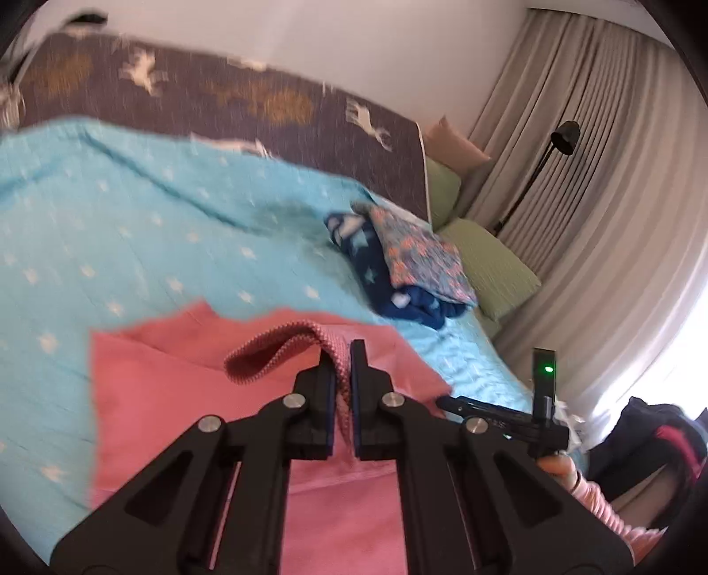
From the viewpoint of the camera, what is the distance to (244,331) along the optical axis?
0.959 feet

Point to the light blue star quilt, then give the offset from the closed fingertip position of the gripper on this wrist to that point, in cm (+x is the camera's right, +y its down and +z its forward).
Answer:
[111, 221], offset (-41.5, -13.8, 21.9)

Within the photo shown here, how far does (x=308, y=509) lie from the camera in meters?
0.163

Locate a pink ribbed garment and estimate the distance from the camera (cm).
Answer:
(186, 389), 19.9 cm

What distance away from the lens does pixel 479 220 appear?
1.371 metres

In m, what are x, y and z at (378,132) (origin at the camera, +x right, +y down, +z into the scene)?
(0.157, -0.649, 1.073)

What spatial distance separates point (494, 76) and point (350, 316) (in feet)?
5.934

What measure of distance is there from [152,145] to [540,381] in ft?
3.125

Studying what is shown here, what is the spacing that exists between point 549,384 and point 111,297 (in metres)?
0.504

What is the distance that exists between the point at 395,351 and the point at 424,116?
4.592 feet

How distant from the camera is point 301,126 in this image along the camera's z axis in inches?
34.99

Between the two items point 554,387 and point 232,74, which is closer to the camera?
point 554,387

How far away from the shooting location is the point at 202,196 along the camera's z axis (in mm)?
583

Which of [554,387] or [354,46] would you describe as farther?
[354,46]

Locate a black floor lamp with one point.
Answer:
(564, 137)

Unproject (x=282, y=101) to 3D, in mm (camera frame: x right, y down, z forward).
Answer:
(-232, -680, 863)

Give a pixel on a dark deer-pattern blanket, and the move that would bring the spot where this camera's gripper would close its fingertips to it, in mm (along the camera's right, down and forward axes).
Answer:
(221, 93), offset (-436, -706, 613)

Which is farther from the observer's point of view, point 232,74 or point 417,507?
point 232,74

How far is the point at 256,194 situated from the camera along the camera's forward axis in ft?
2.231

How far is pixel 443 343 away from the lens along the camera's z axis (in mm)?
488

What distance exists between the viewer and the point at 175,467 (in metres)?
0.046
